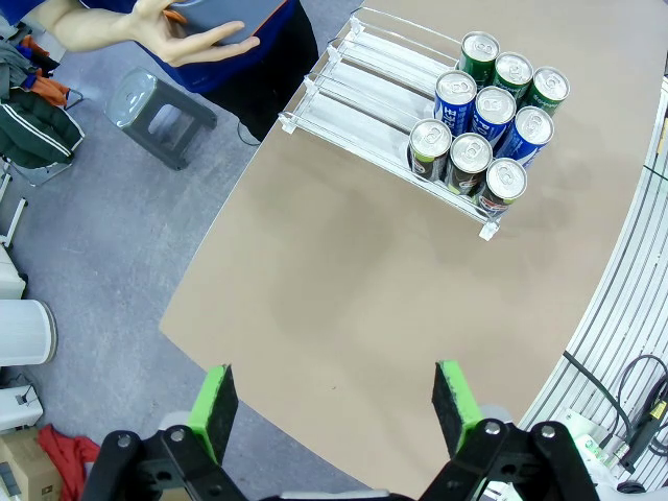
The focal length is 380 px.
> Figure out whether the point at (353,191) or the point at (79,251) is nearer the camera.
point at (353,191)
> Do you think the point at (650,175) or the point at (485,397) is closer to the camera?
point at (485,397)
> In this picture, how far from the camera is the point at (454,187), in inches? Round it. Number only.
20
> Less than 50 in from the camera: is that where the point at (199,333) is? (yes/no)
Yes.
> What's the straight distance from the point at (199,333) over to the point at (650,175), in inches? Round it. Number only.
38
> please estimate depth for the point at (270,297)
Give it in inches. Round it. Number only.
23
